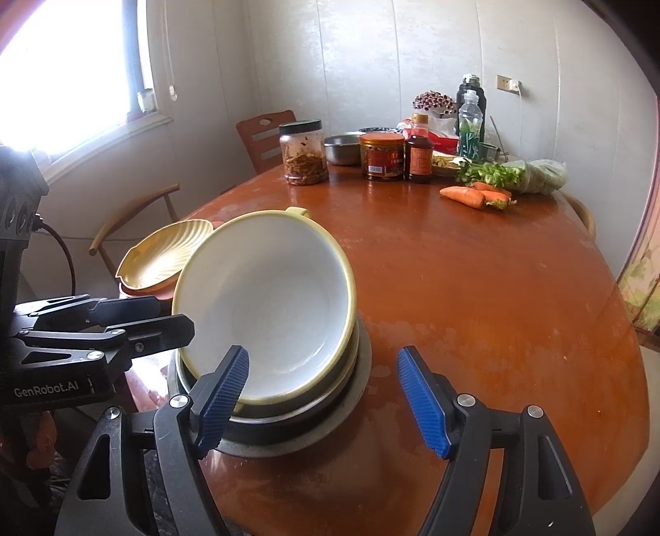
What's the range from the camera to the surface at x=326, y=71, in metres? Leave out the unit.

1.00

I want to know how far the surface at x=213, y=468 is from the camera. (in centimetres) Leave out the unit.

14

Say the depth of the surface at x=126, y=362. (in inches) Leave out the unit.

3

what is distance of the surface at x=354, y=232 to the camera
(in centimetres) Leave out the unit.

36

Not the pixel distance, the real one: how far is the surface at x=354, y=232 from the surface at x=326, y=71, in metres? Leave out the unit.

1.22

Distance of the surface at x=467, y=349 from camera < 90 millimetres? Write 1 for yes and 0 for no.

0

